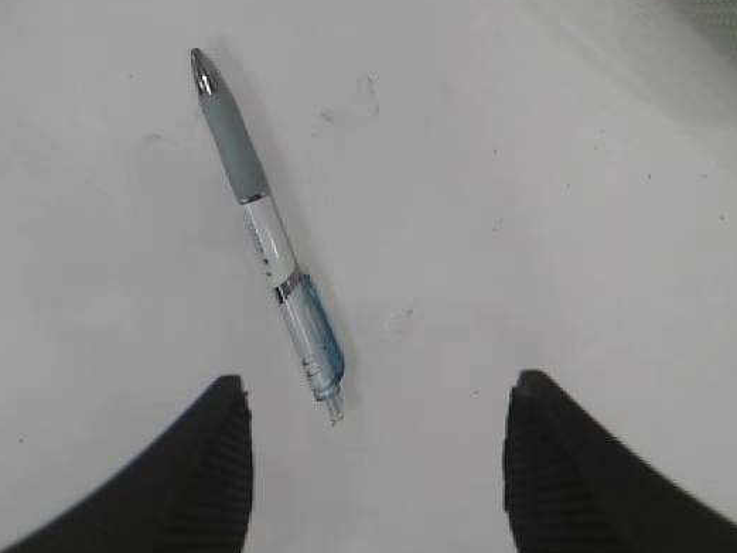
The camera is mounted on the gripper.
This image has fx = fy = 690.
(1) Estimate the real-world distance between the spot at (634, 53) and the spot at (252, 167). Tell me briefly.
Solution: Roughly 0.15 meters.
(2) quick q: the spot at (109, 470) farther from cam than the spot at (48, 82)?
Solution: yep
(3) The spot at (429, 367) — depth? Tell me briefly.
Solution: Somewhere near 0.28 meters.
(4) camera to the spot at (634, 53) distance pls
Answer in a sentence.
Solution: The camera is 0.25 meters from the spot at (634, 53).
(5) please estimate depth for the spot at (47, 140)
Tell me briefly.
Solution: Approximately 0.25 meters.
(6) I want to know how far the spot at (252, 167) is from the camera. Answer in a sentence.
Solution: The camera is 0.25 meters from the spot at (252, 167).
